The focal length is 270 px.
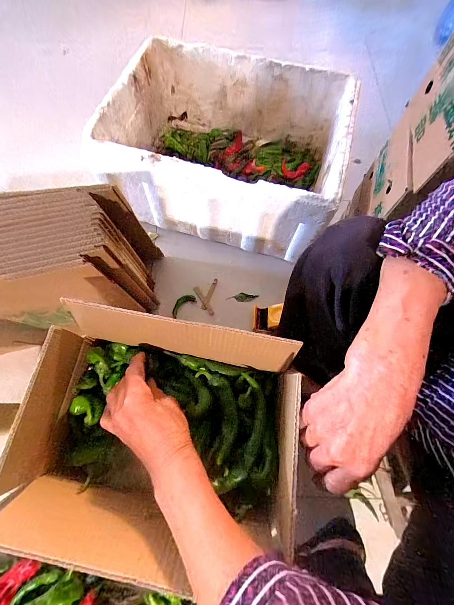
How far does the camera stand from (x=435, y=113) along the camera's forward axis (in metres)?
0.386

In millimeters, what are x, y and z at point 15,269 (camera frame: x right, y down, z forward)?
(-259, -41, 336)

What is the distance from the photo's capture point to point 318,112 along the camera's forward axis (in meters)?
0.690

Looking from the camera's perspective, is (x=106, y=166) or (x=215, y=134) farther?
(x=215, y=134)

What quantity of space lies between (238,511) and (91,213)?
41.6 centimetres

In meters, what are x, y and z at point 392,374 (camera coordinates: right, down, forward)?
(0.140, 0.061, 0.232)

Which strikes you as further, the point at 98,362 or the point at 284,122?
the point at 284,122

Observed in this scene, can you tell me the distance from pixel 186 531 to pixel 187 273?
565 mm

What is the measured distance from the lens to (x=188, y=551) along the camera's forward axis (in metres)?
0.225

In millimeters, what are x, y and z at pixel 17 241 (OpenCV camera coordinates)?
(-267, -78, 349)

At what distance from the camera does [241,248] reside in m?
0.739

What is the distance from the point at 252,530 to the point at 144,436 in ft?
0.558

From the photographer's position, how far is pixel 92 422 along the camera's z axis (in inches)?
13.96

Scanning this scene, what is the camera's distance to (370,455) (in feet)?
0.747

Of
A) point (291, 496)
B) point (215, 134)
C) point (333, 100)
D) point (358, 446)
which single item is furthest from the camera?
point (215, 134)

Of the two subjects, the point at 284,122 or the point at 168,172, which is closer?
the point at 168,172

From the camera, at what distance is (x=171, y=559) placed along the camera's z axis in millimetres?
255

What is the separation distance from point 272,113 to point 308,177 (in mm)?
186

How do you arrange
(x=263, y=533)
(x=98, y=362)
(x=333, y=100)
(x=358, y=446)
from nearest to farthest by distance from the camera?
(x=358, y=446), (x=263, y=533), (x=98, y=362), (x=333, y=100)

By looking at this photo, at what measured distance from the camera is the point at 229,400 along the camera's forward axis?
1.203ft

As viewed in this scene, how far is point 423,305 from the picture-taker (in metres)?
0.247

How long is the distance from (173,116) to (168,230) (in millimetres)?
335

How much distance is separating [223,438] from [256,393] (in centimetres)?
7.0
